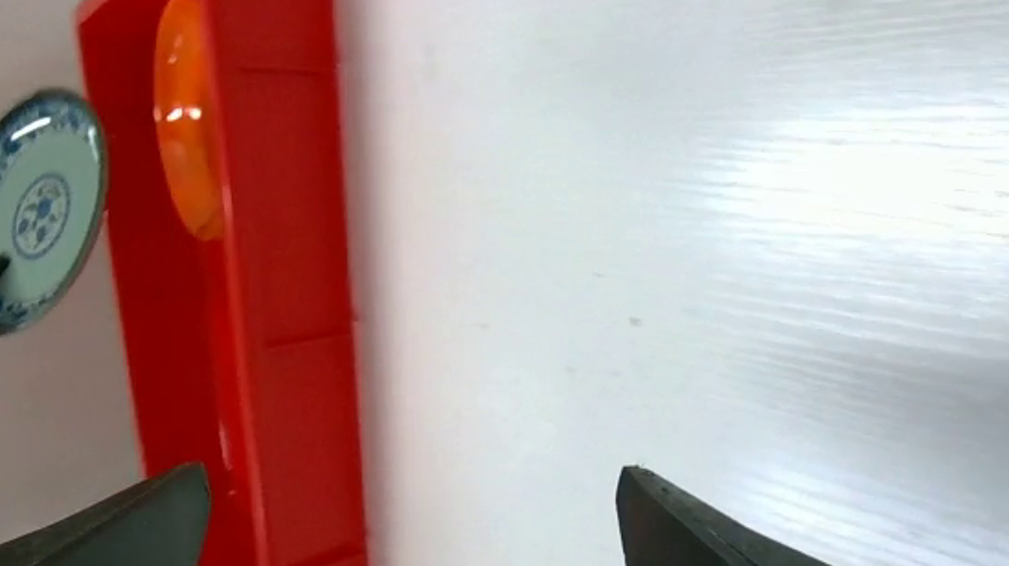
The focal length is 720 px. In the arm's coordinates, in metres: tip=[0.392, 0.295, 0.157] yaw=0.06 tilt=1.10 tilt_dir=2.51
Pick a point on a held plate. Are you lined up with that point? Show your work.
Held plate: at (26, 208)
Where the gripper would land, going straight down: (783, 391)
Gap right in the image ~ -0.396 m
Gap up in the image ~ 0.051 m
Image right, in the arm's axes = (cos(yaw), sin(yaw)) = (cos(0.06), sin(0.06)) = (0.998, 0.060)
Image up, in the arm's axes = (-sin(yaw), cos(yaw)) = (-0.060, 0.998)
Move = gap right * image right + gap up * image up = -0.396 * (0.998, 0.060) + 0.051 * (-0.060, 0.998) = (-0.398, 0.027) m
New position = tip + move = (0.392, 0.295) + (-0.398, 0.027) = (-0.006, 0.322) m
Distance to move = sqrt((-0.398)**2 + 0.027**2) = 0.399 m
Lined up (within 0.02 m)? 0.399 >= 0.02, so no
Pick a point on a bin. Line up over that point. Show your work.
Bin: at (283, 340)
Where the gripper would land, going straight down: (783, 391)
Gap right in the image ~ -0.255 m
Gap up in the image ~ -0.020 m, after correcting for the viewing angle (in raw pixels, the point is above the landing spot)
Image right, in the arm's axes = (cos(yaw), sin(yaw)) = (cos(0.06), sin(0.06)) = (0.998, 0.060)
Image up, in the arm's axes = (-sin(yaw), cos(yaw)) = (-0.060, 0.998)
Move = gap right * image right + gap up * image up = -0.255 * (0.998, 0.060) + (-0.020) * (-0.060, 0.998) = (-0.253, -0.035) m
New position = tip + move = (0.392, 0.295) + (-0.253, -0.035) = (0.139, 0.260) m
Distance to move = sqrt((-0.253)**2 + (-0.035)**2) = 0.255 m
Lined up already (within 0.02 m)? 0.255 >= 0.02, so no
